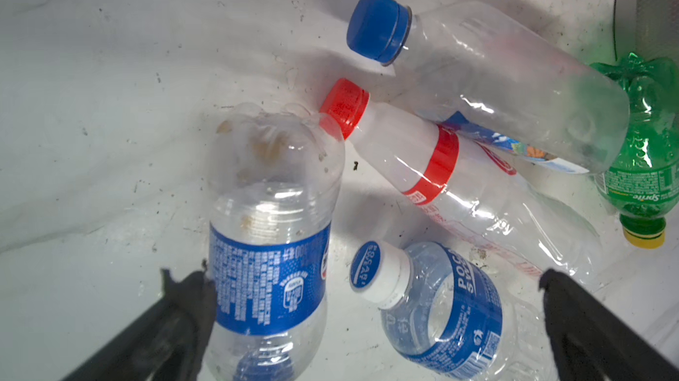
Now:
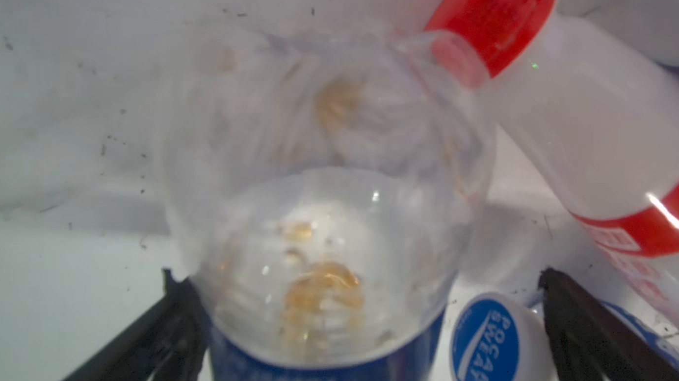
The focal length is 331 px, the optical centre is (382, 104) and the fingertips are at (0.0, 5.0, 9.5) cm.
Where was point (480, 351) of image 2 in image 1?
[364, 265]
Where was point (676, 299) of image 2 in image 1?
[448, 218]
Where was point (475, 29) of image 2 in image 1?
[336, 114]
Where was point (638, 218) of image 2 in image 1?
[419, 184]
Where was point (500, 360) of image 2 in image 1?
[372, 265]
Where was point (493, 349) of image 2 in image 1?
[369, 261]
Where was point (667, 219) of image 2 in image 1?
[428, 181]
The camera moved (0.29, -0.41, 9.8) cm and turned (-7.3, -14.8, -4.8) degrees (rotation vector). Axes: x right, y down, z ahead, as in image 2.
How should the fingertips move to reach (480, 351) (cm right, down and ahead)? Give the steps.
Match in image 1: (364, 265)
Lens distortion: small
Without the rotation = (364, 265) rotated by (7.3, 14.8, 4.8) degrees = (438, 219)
Disparity in y = 219 - 351 = -132 px
Pixels from centre = 219 - 104 = 115 px
Depth = (focal length · move down - pixels from centre · move ahead) / disparity = (331 · (-0.41) - 115 · 9.8) / (-132) = (-135.71 - 1127) / (-132) = -1262.71 / (-132) = 9.6 cm
Right of the camera ≈ 2.9 cm
Down from the camera ≈ 6.8 cm
Offset = (right, down, depth) - fingertips = (2.9, 6.8, 9.6) - (0.0, 5.0, 9.5) = (2.9, 1.8, 0.1) cm
Is that point where the fingertips would close? maybe
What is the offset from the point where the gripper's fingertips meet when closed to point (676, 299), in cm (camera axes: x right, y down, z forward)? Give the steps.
Match in image 1: (448, 218)
Lens distortion: small
Without the rotation = (448, 218) rotated by (7.3, 14.8, 4.8) degrees = (531, 189)
Disparity in x = 531 - 676 = -145 px
Pixels from centre = 531 - 382 = 149 px
Depth = (focal length · move right - pixels from centre · move ahead) / disparity = (331 · 0.29 - 149 · 9.8) / (-145) = (95.99 - 1460.2) / (-145) = -1364.21 / (-145) = 9.4 cm
Right of the camera ≈ 8.4 cm
Down from the camera ≈ 5.2 cm
Offset = (right, down, depth) - fingertips = (8.4, 5.2, 9.4) - (0.0, 5.0, 9.5) = (8.4, 0.2, -0.1) cm
Is that point where the fingertips would close? no
